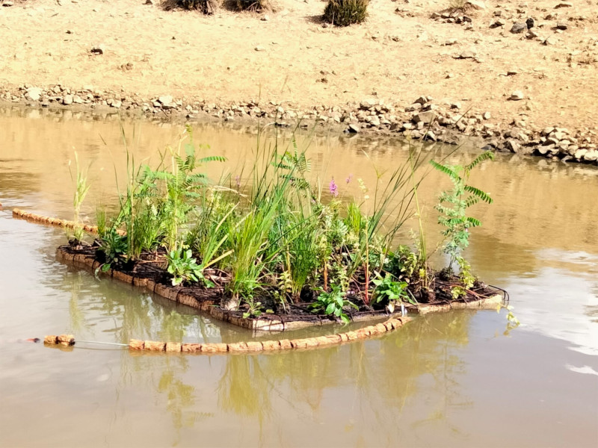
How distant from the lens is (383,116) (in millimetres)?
17344

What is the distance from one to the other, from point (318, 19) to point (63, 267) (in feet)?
62.1

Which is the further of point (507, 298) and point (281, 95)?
point (281, 95)

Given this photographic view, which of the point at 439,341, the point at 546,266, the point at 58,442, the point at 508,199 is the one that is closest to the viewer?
the point at 58,442

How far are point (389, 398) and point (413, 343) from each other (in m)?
0.85

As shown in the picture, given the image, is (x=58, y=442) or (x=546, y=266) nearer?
(x=58, y=442)

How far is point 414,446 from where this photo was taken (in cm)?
331

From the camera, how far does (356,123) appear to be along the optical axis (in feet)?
56.8

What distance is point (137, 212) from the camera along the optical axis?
18.2ft

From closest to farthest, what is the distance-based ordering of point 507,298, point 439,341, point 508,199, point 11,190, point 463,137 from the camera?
point 439,341, point 507,298, point 11,190, point 508,199, point 463,137

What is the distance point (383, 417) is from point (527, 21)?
1964 centimetres

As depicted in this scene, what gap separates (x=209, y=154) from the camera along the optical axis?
483 inches

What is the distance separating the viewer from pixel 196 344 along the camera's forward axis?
4152mm

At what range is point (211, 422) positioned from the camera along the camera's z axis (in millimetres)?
3369

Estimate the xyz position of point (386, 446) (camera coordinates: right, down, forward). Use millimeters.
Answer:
(378, 957, 3291)

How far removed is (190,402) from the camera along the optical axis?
3.53m

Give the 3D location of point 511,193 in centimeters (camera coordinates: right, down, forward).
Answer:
(303, -44, 1091)

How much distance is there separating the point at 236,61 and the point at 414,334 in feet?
54.8

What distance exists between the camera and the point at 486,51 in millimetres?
20141

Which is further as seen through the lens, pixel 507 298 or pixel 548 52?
pixel 548 52

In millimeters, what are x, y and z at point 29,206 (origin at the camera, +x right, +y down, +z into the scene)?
(-2754, -179, 7812)

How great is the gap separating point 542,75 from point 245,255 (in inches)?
608

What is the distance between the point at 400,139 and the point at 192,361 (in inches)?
515
